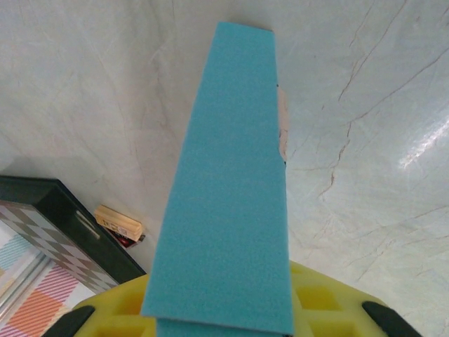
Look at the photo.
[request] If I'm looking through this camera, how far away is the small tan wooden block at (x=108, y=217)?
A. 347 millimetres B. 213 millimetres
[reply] A
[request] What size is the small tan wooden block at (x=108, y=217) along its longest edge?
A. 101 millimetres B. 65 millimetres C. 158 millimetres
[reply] B
